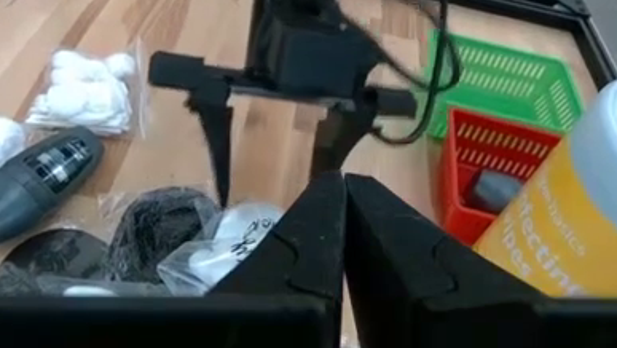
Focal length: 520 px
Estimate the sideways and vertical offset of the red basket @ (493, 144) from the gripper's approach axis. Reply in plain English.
Go 169 mm to the right and 145 mm down.
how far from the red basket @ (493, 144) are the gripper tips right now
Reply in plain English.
399 mm in a straight line.
